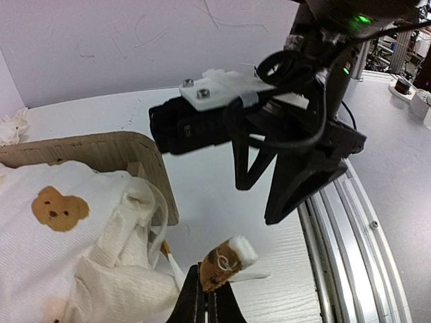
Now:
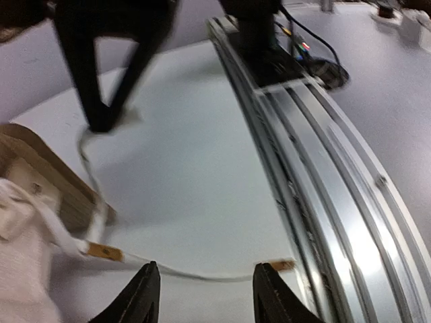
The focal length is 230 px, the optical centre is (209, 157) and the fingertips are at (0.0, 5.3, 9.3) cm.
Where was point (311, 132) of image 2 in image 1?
[332, 185]
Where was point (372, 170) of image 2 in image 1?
[369, 216]
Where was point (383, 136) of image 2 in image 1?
[380, 194]
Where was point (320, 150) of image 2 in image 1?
[337, 198]
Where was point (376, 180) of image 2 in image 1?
[371, 224]
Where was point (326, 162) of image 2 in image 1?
[339, 207]
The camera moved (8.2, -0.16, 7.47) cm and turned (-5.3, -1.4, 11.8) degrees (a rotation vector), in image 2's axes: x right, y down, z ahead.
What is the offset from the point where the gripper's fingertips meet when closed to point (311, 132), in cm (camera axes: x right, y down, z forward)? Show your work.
Match in image 1: (332, 185)
Lens distortion: too large to triangulate
Estimated depth: about 22.9 cm
Right of the camera: about 11.0 cm
Down from the camera: about -2.6 cm
From the fingertips = (right, down, depth) - fingertips = (11.0, -2.6, 22.9) - (0.0, 5.3, 9.3) = (11.0, -7.9, 13.6) cm
Between the fingers? no
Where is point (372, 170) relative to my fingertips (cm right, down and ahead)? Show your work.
Match in image 1: (369, 216)
Lens distortion: too large to triangulate
Estimated depth: about 18.3 cm
Right of the camera: about 15.8 cm
Down from the camera: about 1.3 cm
From the fingertips = (right, down, depth) - fingertips = (15.8, 1.3, 18.3) - (0.0, 5.3, 9.3) = (15.8, -4.0, 9.0) cm
Between the fingers? no
